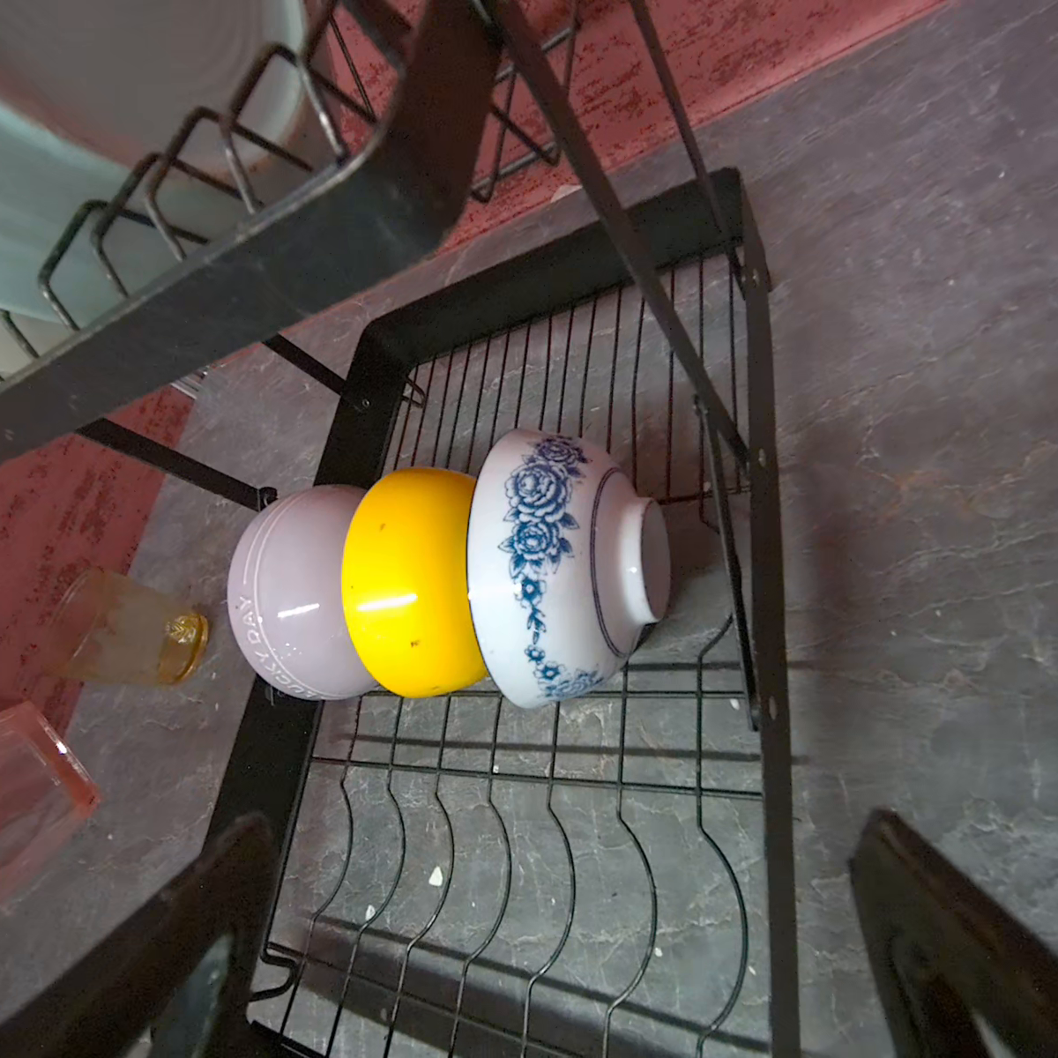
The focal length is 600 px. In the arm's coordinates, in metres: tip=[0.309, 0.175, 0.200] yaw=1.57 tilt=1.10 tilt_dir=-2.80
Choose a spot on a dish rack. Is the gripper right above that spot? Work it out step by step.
Dish rack: at (545, 265)
Spot straight below the gripper: (813, 871)
Error right in the image: about -0.078 m
Error up in the image: about 0.309 m
Image right, in the arm's axes = (cos(yaw), sin(yaw)) = (cos(1.57), sin(1.57)) = (0.001, 1.000)
Image up, in the arm's axes = (-sin(yaw), cos(yaw)) = (-1.000, 0.001)
Move = error right * image right + error up * image up = -0.078 * (0.001, 1.000) + 0.309 * (-1.000, 0.001) = (-0.309, -0.078) m
Goal = tip + move = (0.309, 0.175) + (-0.309, -0.078) = (0.000, 0.097) m
Length of the move = sqrt((-0.309)^2 + (-0.078)^2) = 0.319 m
Lined up (within 0.02 m)? 0.319 >= 0.02, so no
